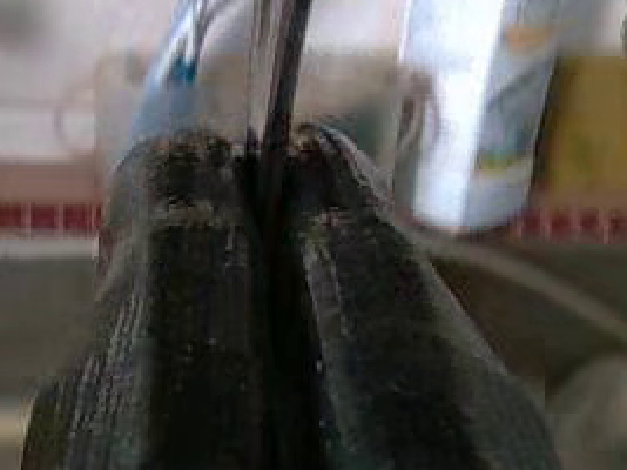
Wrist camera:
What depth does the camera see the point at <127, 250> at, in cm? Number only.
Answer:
7.5
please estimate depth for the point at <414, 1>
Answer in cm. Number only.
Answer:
54.7
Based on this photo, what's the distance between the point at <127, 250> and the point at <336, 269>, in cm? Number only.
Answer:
1.6
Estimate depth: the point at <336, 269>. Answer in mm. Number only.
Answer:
73
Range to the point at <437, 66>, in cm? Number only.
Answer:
54.4
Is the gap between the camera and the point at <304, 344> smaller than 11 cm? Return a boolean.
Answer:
true
